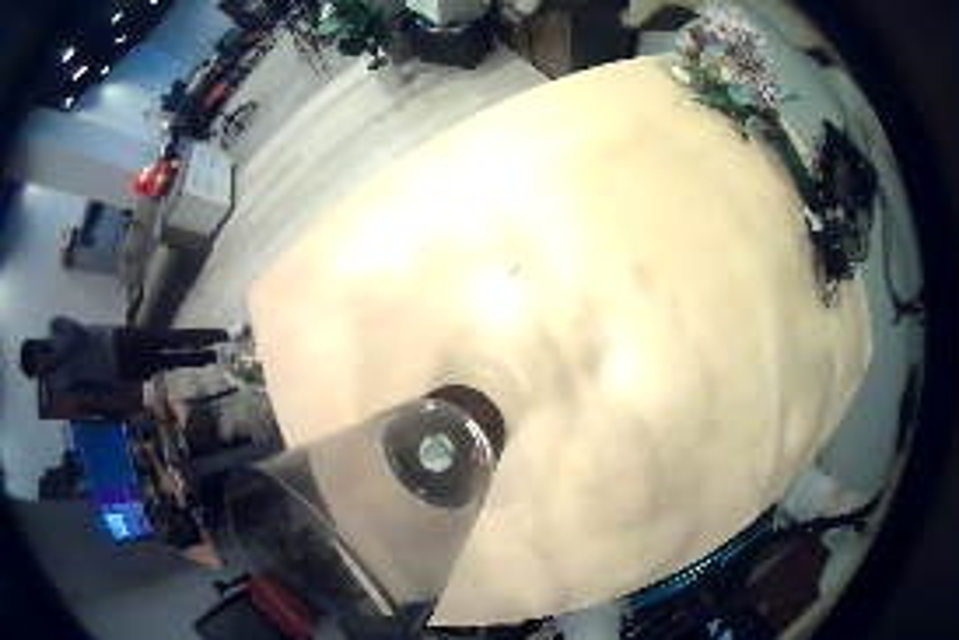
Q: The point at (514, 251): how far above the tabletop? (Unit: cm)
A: 0.0
